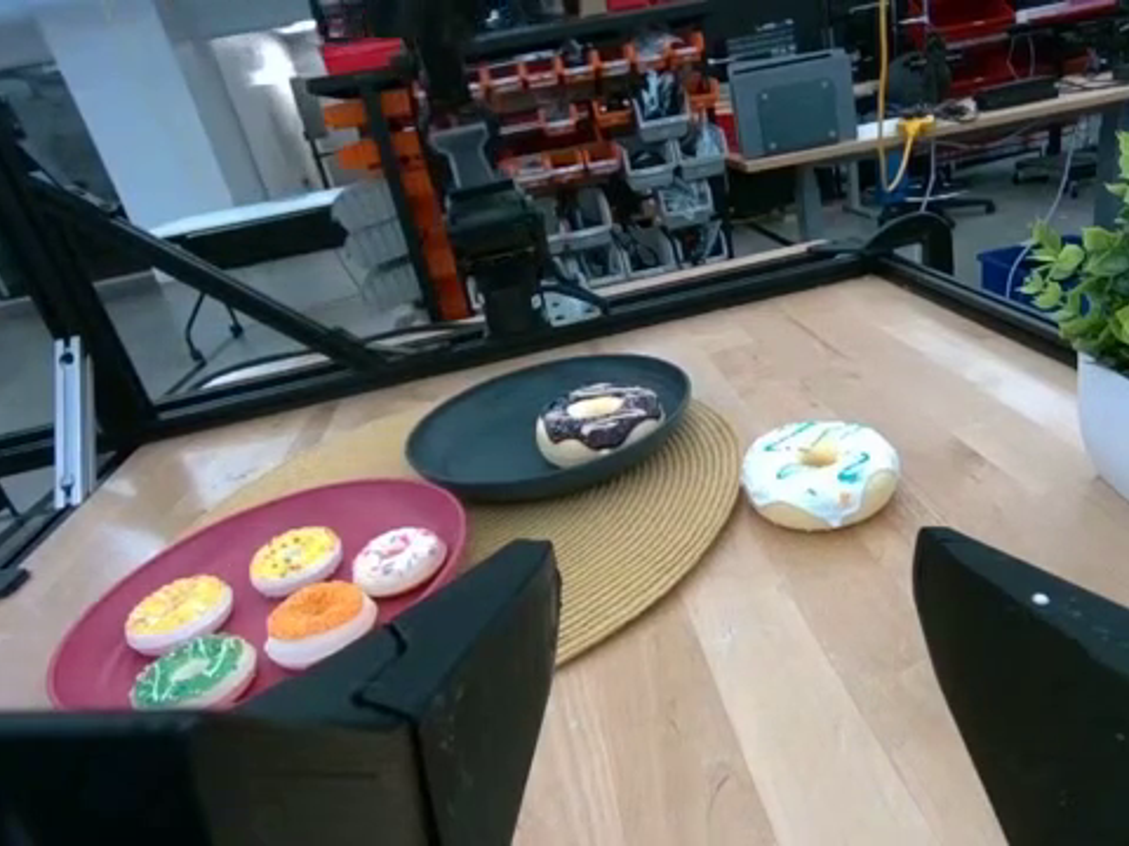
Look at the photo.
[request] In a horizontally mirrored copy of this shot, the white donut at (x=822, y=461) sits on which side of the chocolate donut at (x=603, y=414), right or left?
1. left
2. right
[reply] 1
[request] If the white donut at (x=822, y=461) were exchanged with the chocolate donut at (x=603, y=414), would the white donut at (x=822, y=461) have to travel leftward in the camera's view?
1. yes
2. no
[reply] 1
